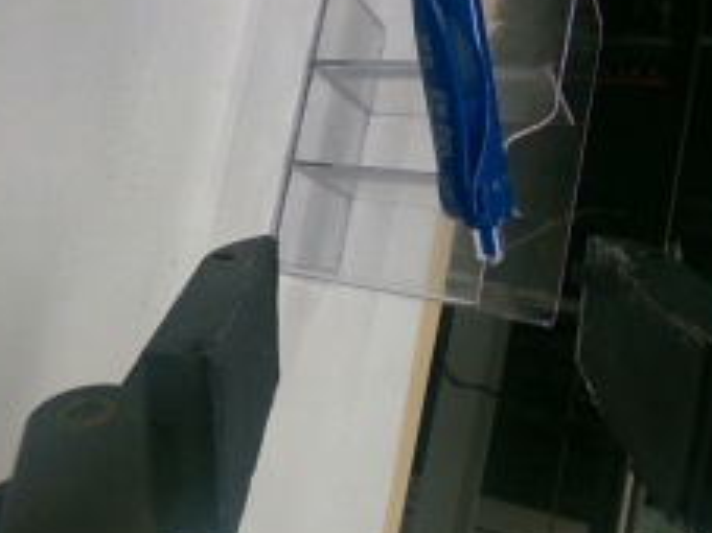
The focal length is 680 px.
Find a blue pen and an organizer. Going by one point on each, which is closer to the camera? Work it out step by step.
Blue pen: at (450, 42), depth ≈ 11.1 cm
Organizer: at (368, 236), depth ≈ 24.6 cm
Compare the depths: 11.1 < 24.6
Closer: blue pen
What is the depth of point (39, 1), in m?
0.162
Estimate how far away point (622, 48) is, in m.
1.757
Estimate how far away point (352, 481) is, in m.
0.357
